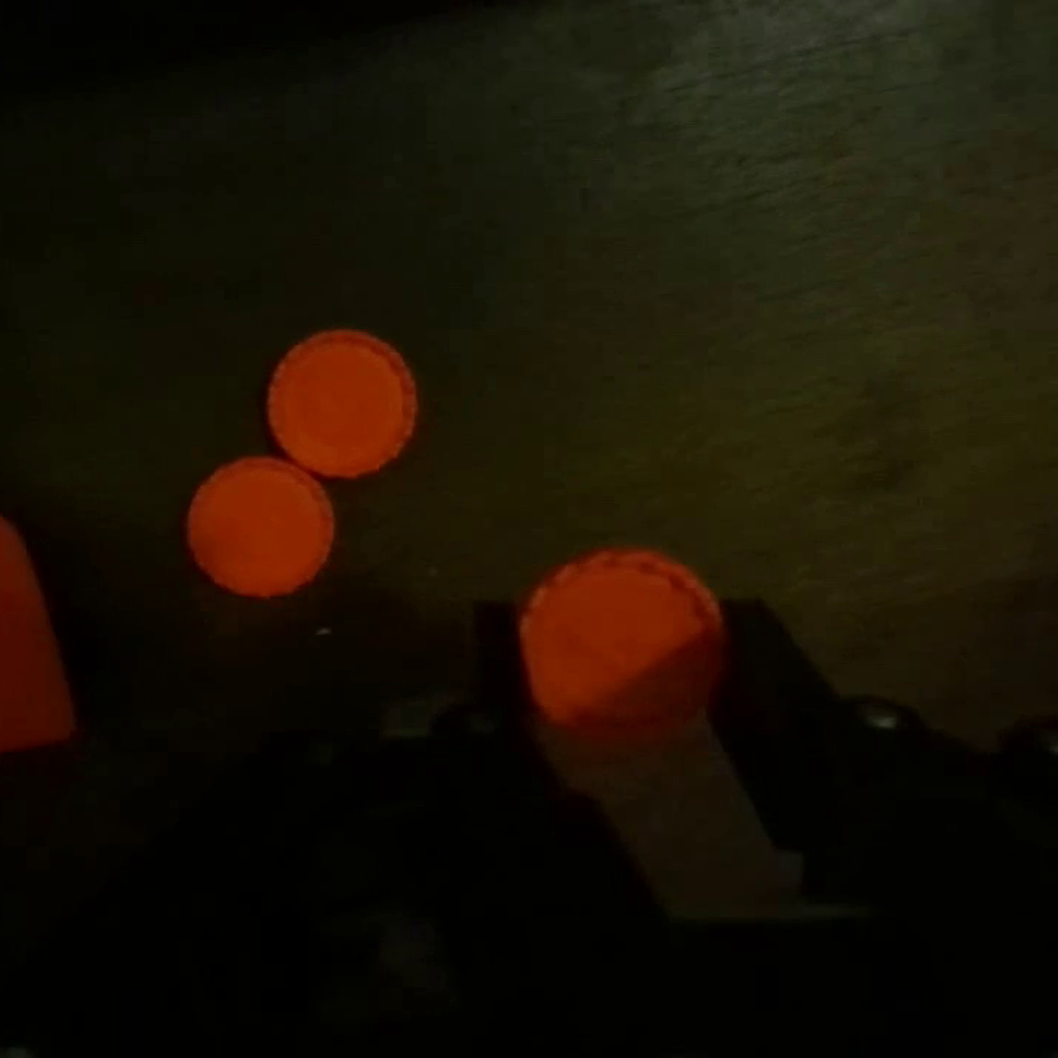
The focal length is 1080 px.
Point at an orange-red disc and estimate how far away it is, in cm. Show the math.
Location: (259, 523)
Endpoints: (187, 526), (332, 526)
Apparent span = 332 - 187 = 145 px
Actual span ≈ 3.1 cm
Distance = focal length × actual span / apparent span = 1080 × 3.1 / 145 = 23.1 cm
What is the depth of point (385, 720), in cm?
25.5
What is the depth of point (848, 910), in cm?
10.1
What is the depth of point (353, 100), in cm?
21.4
